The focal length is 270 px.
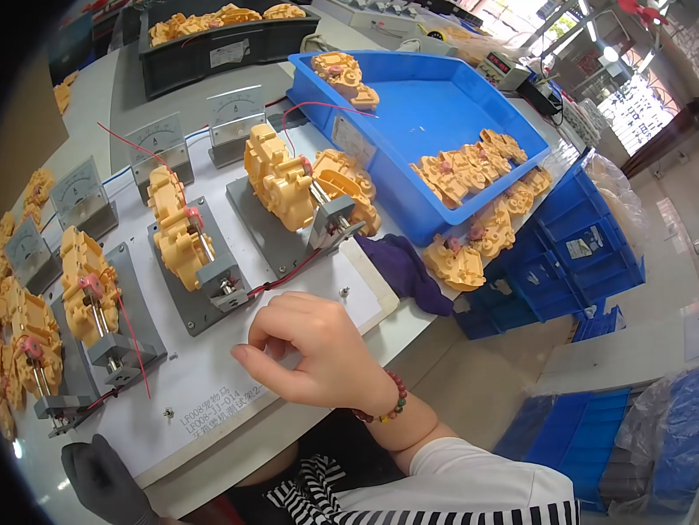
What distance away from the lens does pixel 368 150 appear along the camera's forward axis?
1.201ft

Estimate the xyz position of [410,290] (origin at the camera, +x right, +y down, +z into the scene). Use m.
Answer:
(0.074, 0.035, 0.321)

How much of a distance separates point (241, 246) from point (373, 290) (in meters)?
0.136

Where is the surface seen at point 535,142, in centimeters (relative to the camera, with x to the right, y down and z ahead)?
(52.3, -36.3, 58.6)

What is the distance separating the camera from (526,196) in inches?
16.67

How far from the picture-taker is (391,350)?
1.043ft

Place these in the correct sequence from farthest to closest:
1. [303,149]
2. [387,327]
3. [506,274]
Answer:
1. [506,274]
2. [303,149]
3. [387,327]

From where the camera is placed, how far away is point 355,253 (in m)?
0.275

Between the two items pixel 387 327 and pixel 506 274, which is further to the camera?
pixel 506 274

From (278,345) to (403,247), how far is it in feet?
0.665

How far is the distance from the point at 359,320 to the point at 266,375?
111 millimetres

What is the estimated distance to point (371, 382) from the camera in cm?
19.7

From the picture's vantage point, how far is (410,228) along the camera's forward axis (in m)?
0.377

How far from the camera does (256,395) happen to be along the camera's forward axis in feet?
0.638

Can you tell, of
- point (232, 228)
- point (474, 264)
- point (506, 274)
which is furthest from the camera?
point (506, 274)

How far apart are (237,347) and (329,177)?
8.42 inches

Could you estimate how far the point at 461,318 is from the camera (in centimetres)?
120.0

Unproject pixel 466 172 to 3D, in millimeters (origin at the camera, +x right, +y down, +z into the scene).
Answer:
(211, -168, 441)

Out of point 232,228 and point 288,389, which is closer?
point 288,389

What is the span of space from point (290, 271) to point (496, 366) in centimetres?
139.4

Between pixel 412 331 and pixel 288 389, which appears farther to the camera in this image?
pixel 412 331

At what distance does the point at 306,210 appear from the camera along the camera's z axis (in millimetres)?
203

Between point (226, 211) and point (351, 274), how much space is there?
0.144 metres
